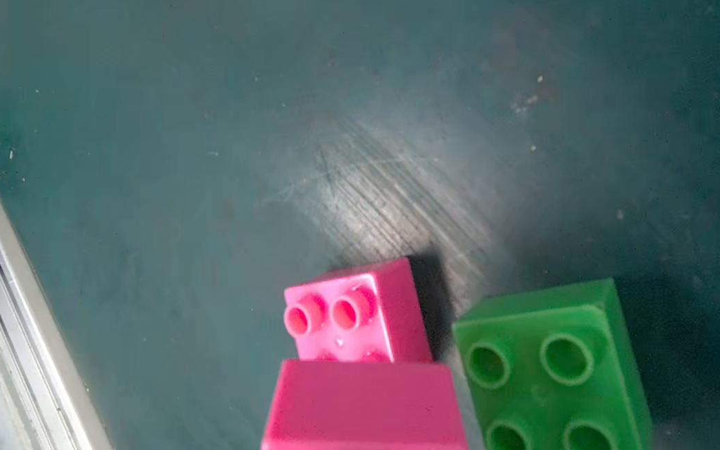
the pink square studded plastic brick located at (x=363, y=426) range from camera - 7.4cm
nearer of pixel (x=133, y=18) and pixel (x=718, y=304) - pixel (x=718, y=304)
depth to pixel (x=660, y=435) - 10.6cm
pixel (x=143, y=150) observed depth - 18.8cm
